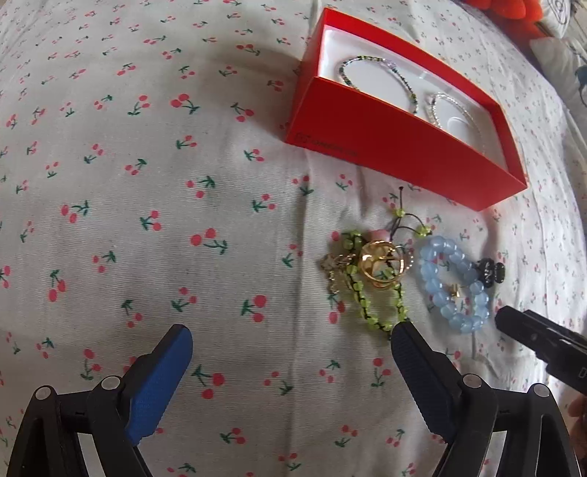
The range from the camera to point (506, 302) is 7.0 inches.
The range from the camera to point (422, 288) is 6.3 inches.
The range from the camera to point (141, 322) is 4.4 inches.
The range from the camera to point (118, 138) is 4.9 inches.
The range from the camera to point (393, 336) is 4.1 inches.
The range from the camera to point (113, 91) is 5.0 inches.
